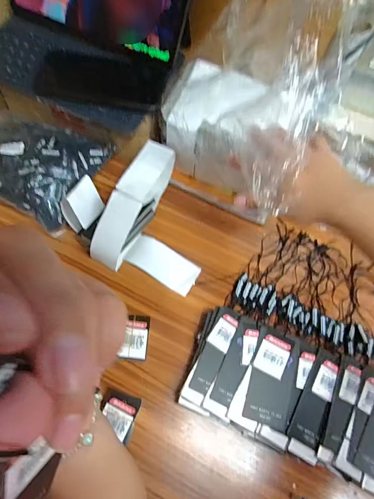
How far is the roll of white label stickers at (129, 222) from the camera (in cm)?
43.3
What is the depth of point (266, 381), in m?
0.368
